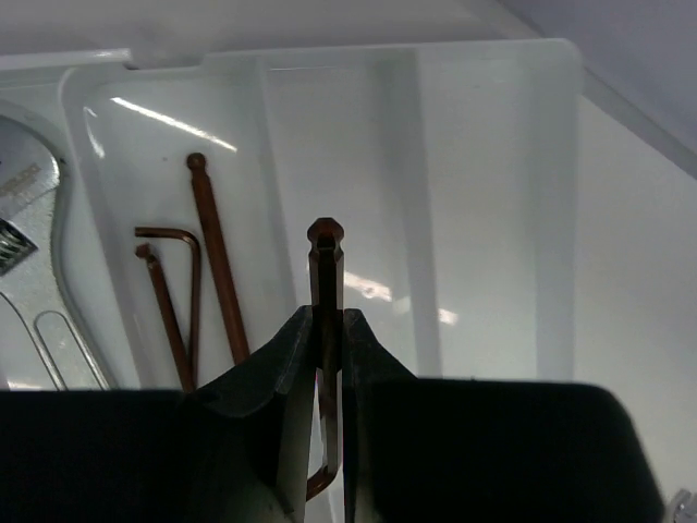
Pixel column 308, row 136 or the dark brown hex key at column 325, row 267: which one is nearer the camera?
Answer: The nearer one is the dark brown hex key at column 325, row 267.
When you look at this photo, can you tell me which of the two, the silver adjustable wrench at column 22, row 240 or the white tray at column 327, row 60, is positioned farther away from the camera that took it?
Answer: The white tray, by depth.
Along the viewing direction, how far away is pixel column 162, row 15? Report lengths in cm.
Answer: 18.9 centimetres.
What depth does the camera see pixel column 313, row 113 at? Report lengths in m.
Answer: Estimated at 0.226 metres.
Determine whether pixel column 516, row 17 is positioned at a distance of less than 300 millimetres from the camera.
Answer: Yes.
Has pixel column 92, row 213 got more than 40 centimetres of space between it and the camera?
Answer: No.
